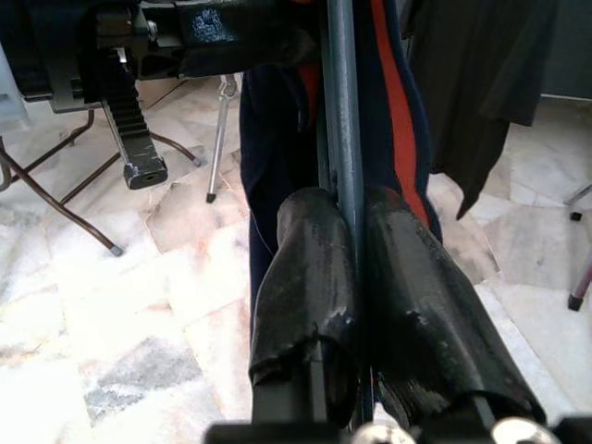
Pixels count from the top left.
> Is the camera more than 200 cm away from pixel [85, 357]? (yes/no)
no
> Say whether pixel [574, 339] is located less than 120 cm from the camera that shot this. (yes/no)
yes
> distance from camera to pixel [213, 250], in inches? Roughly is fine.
Approximately 44 in.
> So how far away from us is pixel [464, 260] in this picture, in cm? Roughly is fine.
The camera is 103 cm from pixel [464, 260].
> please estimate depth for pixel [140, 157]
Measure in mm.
126 mm from the camera.
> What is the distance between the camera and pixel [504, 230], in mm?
Somewhere near 1091 mm.
